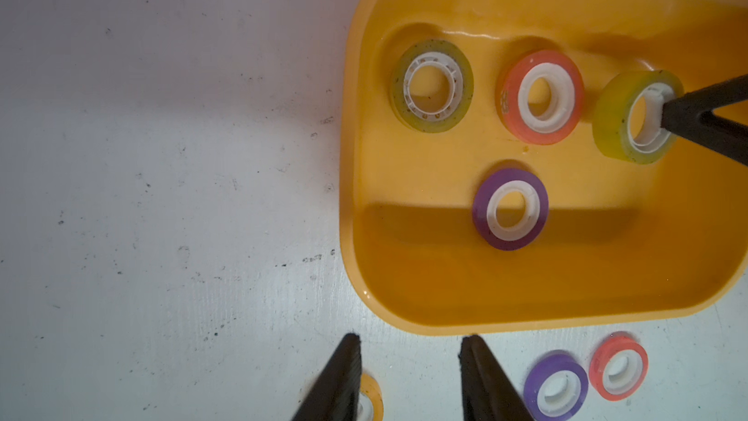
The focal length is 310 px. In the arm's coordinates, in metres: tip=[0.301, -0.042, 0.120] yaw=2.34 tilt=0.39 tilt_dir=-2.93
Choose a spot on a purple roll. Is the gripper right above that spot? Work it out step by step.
Purple roll: pixel (479, 208)
Going straight down, the gripper lands at: (373, 239)
Gap right in the image ≈ 0.072 m
Gap up in the image ≈ 0.015 m
Image right, in the arm's axes = (cos(yaw), sin(yaw)) = (cos(2.34), sin(2.34)) = (-0.696, 0.718)
Image up, in the arm's axes = (-sin(yaw), cos(yaw)) = (-0.718, -0.696)
Move = gap right × image right + gap up × image up = 0.072 × (-0.696, 0.718) + 0.015 × (-0.718, -0.696) = (-0.061, 0.041) m
Goal = tip + move = (0.301, -0.042) + (-0.061, 0.041) = (0.240, -0.001) m
Distance to move = √((-0.061)² + 0.041²) = 0.073 m
Lined up (within 0.02 m)? 0.073 ≥ 0.02, so no
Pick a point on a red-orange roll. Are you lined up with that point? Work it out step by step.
Red-orange roll: pixel (508, 97)
Going straight down, the gripper lands at: (373, 239)
Gap right in the image ≈ 0.086 m
Gap up in the image ≈ 0.084 m
Image right, in the arm's axes = (cos(yaw), sin(yaw)) = (cos(2.34), sin(2.34)) = (-0.696, 0.718)
Image up, in the arm's axes = (-sin(yaw), cos(yaw)) = (-0.718, -0.696)
Move = gap right × image right + gap up × image up = 0.086 × (-0.696, 0.718) + 0.084 × (-0.718, -0.696) = (-0.120, 0.003) m
Goal = tip + move = (0.301, -0.042) + (-0.120, 0.003) = (0.181, -0.039) m
Distance to move = √((-0.120)² + 0.003²) = 0.120 m
Lined up (within 0.02 m)? 0.120 ≥ 0.02, so no
